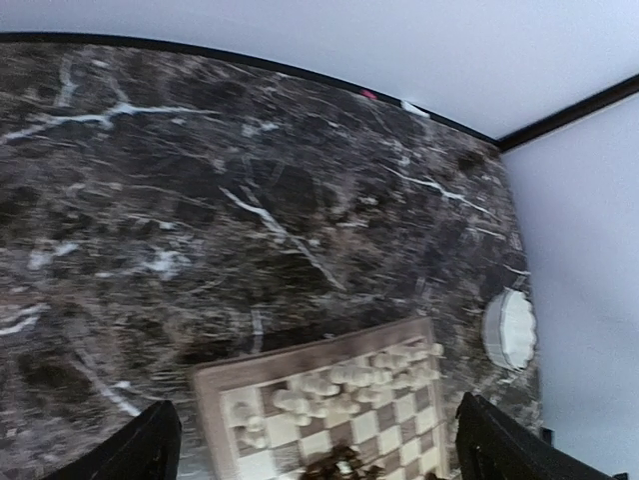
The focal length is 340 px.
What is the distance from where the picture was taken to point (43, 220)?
23.1 cm

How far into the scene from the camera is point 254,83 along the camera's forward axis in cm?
37.7

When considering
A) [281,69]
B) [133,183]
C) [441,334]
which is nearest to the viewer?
[133,183]

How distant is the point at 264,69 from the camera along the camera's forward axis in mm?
389

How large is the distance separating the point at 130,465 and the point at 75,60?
37.7 cm

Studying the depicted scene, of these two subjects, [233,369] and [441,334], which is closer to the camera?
[233,369]

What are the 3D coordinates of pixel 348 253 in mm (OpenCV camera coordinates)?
(44, 14, 393)

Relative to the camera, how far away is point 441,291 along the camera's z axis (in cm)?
46.8

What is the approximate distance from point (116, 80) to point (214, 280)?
23.1 cm

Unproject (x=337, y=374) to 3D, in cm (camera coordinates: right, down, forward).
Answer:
(2.6, 12.7, 31.2)

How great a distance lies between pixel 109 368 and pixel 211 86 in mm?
303

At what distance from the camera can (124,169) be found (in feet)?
0.92

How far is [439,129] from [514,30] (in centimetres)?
23.1

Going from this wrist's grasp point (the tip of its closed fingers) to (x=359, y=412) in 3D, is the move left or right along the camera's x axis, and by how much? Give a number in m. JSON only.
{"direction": "right", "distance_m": 0.048}

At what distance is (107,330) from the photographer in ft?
0.80

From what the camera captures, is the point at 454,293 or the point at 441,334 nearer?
the point at 441,334

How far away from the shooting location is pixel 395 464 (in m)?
0.33

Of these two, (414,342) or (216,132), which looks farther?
(414,342)

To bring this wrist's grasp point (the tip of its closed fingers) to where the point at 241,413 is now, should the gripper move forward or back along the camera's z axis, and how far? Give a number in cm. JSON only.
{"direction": "forward", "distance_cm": 16.7}

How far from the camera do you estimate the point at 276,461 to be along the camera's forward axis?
0.866 ft

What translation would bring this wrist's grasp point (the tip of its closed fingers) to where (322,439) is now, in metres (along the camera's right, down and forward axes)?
(0.009, 0.136, 0.200)

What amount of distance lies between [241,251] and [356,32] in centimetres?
31.8

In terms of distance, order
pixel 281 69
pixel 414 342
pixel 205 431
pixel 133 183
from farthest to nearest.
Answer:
pixel 281 69
pixel 414 342
pixel 133 183
pixel 205 431

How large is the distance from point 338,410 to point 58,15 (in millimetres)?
522

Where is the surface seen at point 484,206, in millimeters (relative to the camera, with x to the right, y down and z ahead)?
(331, -66, 594)

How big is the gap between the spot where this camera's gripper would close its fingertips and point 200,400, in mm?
196

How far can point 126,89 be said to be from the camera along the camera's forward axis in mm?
293
